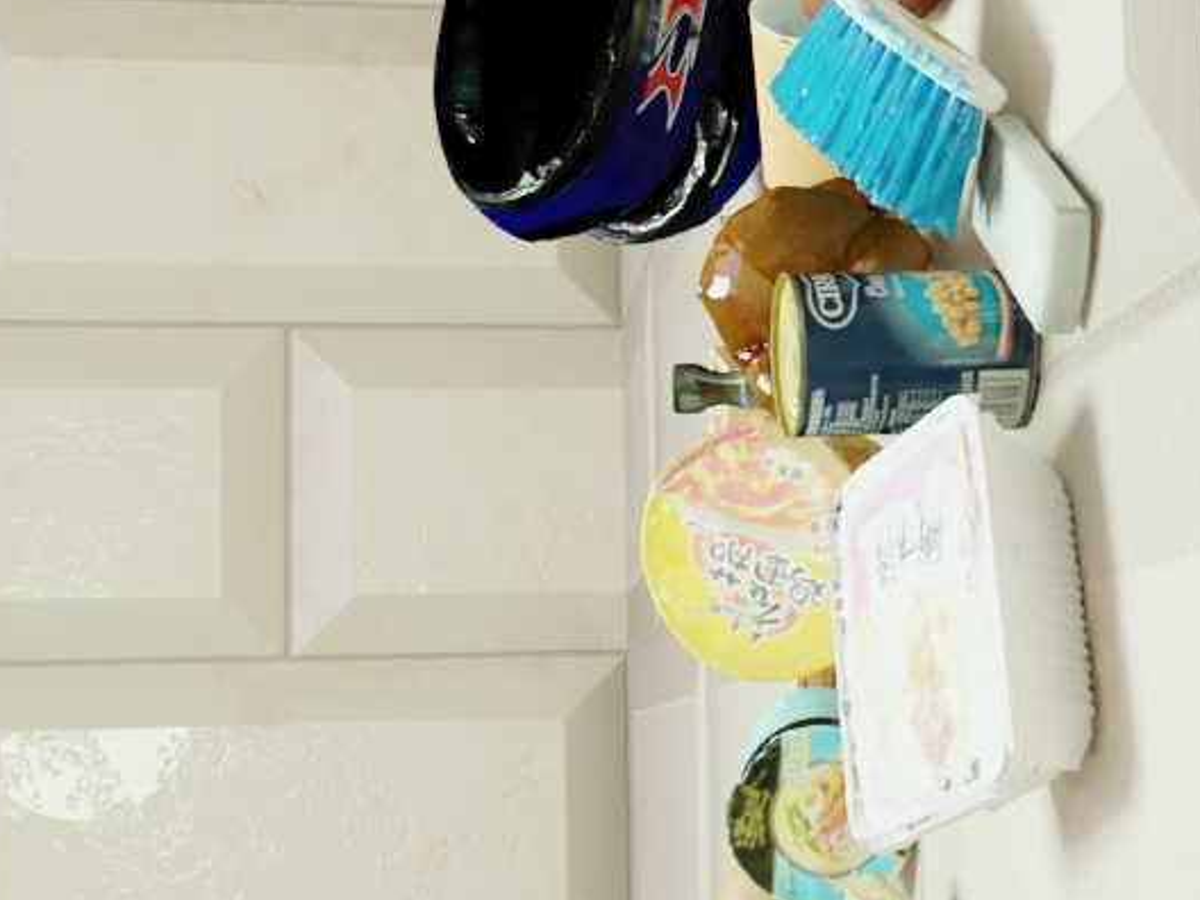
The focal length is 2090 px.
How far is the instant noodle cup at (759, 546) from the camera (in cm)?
112.5
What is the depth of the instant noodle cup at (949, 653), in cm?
88.9
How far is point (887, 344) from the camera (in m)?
0.910
